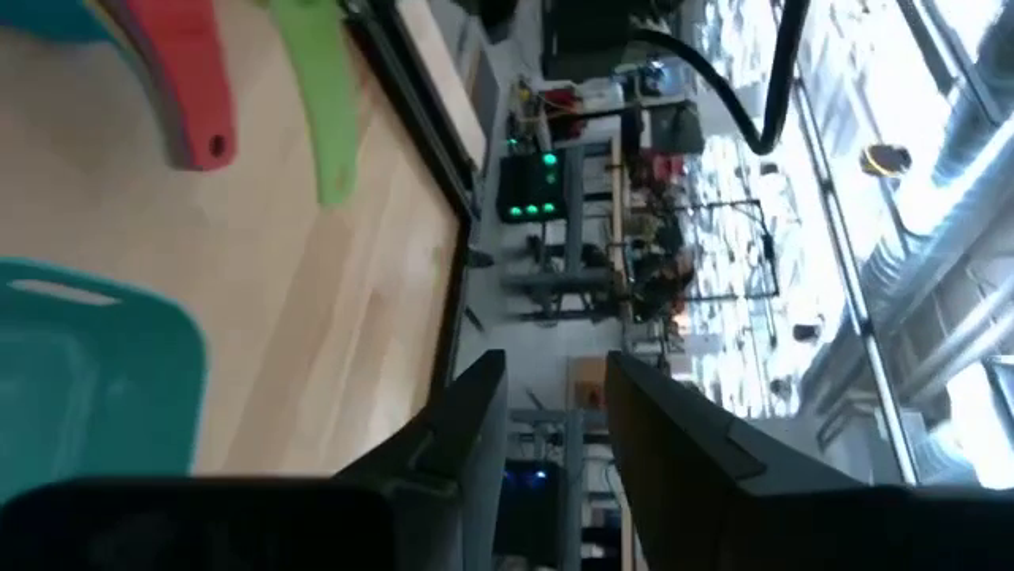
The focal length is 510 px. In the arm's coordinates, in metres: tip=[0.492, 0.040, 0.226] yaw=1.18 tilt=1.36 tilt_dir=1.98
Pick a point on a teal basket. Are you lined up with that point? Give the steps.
Teal basket: at (103, 367)
Where the gripper would land if it went straight down: left of the picture
Gap right in the picture ≈ 0.057 m
Gap up in the picture ≈ 0.030 m
Picture right, in the arm's axes = (cos(yaw), sin(yaw)) = (cos(1.18), sin(1.18)) = (0.381, 0.925)
Picture up, in the arm's axes = (-sin(yaw), cos(yaw)) = (-0.925, 0.381)
Move = gap right × picture right + gap up × picture up = 0.057 × (0.381, 0.925) + 0.030 × (-0.925, 0.381) = (-0.006, 0.064) m
Goal = tip + move = (0.492, 0.040) + (-0.006, 0.064) = (0.486, 0.104) m
Distance to move = √((-0.006)² + 0.064²) = 0.064 m
Lined up (within 0.02 m)? 0.064 ≥ 0.02, so no
